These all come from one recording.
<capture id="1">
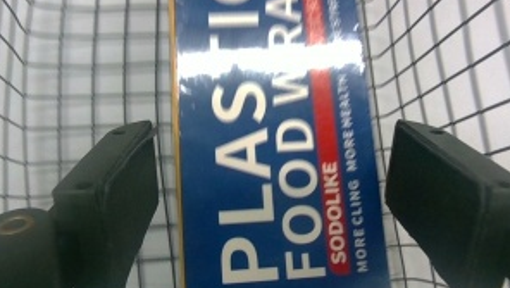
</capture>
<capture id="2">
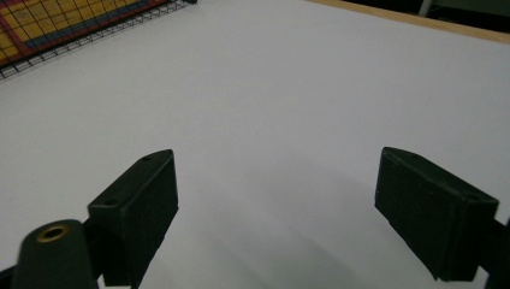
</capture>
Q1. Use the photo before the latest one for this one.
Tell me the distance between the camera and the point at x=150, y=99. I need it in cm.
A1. 15.2 cm.

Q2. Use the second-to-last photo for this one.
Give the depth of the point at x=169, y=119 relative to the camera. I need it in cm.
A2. 15.1 cm.

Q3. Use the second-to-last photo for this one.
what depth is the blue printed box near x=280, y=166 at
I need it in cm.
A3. 9.4 cm.

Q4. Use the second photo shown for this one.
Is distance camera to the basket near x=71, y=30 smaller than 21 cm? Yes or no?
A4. No.

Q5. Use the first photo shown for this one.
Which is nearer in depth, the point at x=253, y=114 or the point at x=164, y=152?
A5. The point at x=253, y=114.

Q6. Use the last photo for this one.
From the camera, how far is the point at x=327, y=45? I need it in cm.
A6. 26.4 cm.

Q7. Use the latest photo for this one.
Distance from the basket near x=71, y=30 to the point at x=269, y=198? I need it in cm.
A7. 31.6 cm.

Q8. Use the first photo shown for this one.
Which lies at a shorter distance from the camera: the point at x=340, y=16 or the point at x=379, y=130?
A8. The point at x=340, y=16.

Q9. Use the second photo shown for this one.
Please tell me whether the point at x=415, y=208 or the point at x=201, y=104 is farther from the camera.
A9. The point at x=201, y=104.

